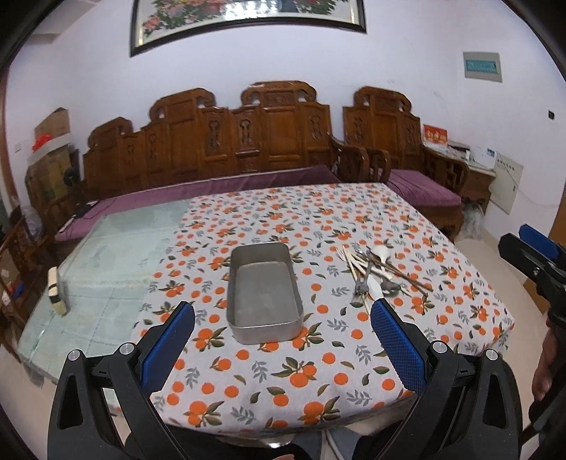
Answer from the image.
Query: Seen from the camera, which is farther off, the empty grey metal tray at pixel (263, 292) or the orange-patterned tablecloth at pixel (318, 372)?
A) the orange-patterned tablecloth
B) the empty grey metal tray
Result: B
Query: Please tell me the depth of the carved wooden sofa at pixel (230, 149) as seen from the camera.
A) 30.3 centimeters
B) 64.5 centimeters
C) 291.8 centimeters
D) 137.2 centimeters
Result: D
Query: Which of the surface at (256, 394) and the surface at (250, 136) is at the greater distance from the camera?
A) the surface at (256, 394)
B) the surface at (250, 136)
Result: B
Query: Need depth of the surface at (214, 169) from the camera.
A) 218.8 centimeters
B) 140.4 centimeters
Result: B
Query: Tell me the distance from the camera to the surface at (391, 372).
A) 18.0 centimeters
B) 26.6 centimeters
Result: B
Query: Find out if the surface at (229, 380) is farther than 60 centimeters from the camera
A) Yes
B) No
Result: B
